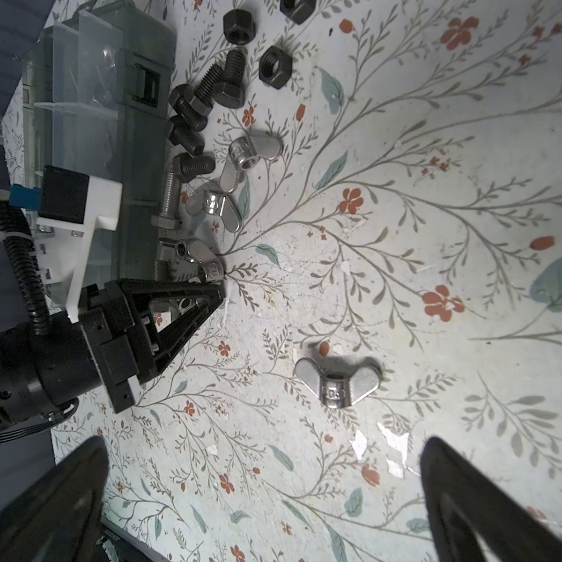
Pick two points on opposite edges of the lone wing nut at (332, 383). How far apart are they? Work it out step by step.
Actual span ≈ 4.7 cm
Opposite edges: (302, 381), (376, 388)
Apparent span = √((376 − 302)² + (388 − 381)²) = 74 px
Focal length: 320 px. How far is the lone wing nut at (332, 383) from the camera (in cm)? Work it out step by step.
Distance = focal length × actual span / apparent span = 320 × 4.7 / 74 = 20.3 cm
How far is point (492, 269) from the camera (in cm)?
15.4
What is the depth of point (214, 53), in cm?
25.8
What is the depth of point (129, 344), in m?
0.197
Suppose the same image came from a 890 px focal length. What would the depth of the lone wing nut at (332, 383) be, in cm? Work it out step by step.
Distance = focal length × actual span / apparent span = 890 × 4.7 / 74 = 56.5 cm
